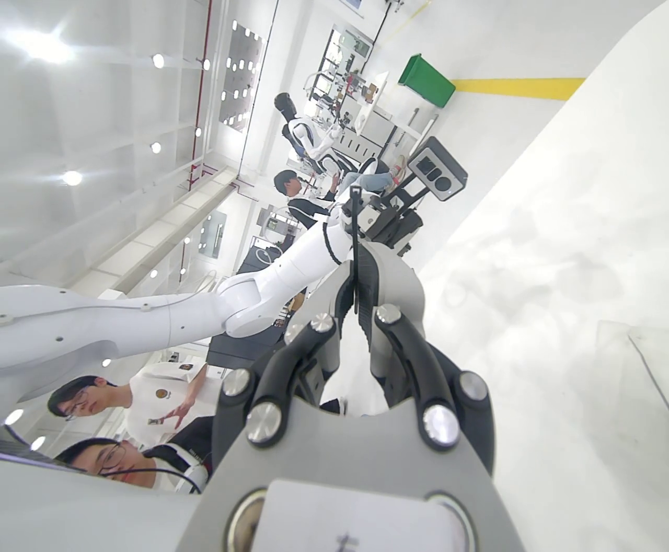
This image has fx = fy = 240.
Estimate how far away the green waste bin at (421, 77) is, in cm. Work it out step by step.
Actual size: about 48.7 cm
Edge pixels: (405, 66), (452, 94)
Size in pixels = sqrt((452 - 405)^2 + (94 - 66)^2) = 55 px
Depth = focal length * actual size / size in pixels = 240 * 48.7 / 55 = 212.5 cm
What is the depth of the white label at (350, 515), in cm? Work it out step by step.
Actual size: about 3.8 cm
Edge pixels: (261, 515), (454, 515)
Size in pixels = 454 - 261 = 193 px
Depth = focal length * actual size / size in pixels = 240 * 3.8 / 193 = 4.7 cm
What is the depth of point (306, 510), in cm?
4.6
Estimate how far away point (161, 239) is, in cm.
476.1
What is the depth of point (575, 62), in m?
1.138
